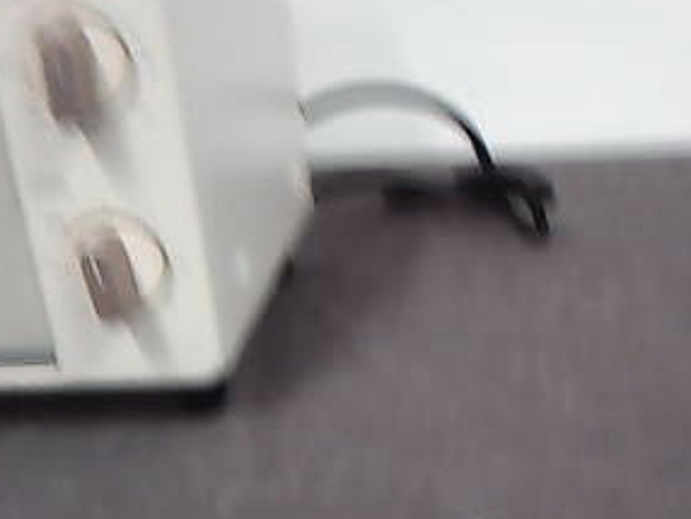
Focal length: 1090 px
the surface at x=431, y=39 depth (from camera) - 78.0 centimetres.
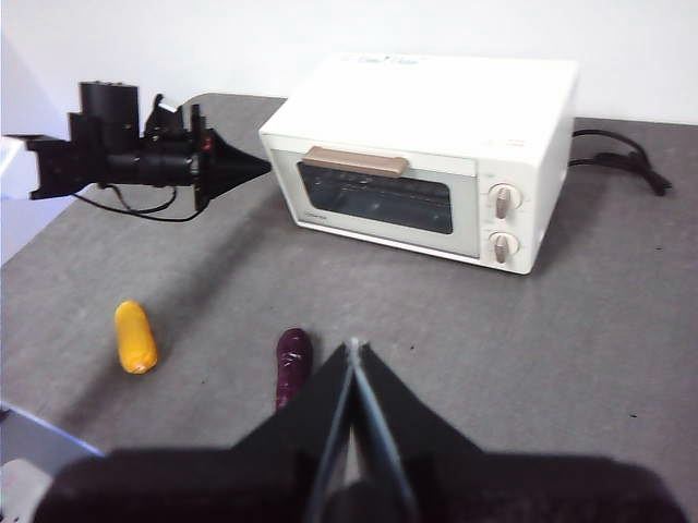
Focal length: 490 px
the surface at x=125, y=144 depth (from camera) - 56.5 centimetres.
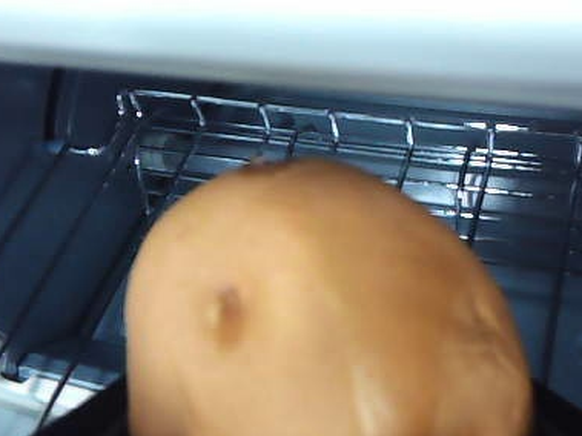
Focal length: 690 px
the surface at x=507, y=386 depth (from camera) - 8.6 centimetres.
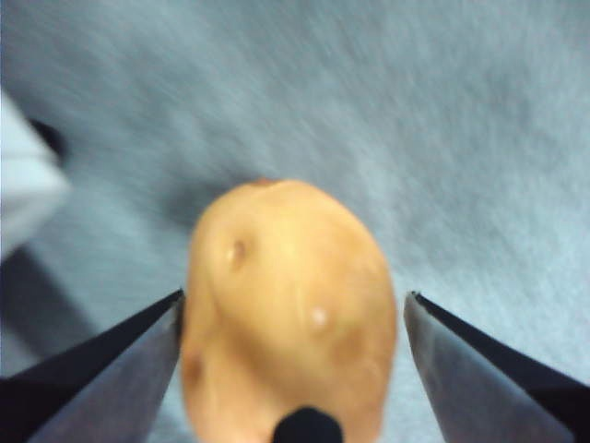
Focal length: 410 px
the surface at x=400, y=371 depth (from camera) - 15.9 centimetres.
